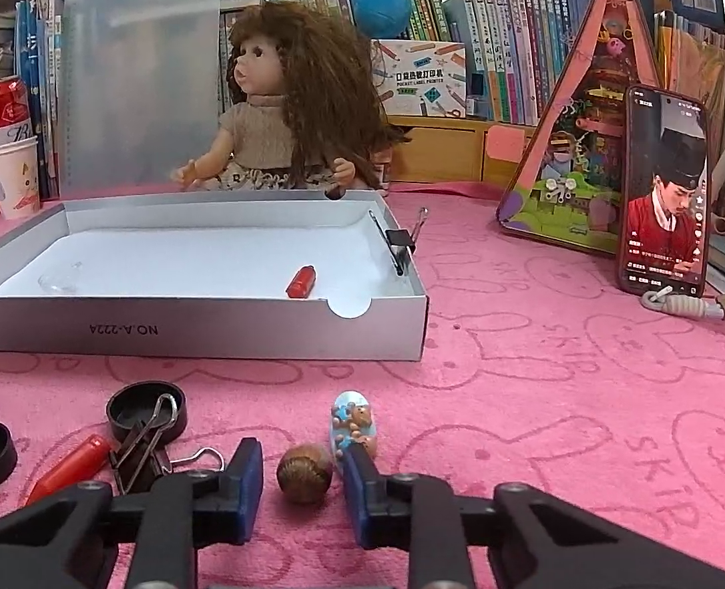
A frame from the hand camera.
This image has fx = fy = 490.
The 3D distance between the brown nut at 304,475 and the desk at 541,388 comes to 13.5 cm.
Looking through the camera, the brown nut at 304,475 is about 15.5 cm away.
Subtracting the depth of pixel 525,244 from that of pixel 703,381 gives -19.9 cm.
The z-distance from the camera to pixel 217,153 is 50.9 cm.
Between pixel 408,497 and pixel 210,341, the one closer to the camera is pixel 408,497.
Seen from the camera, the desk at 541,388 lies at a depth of 23.4 cm.
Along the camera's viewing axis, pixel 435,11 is 59.6 cm out.
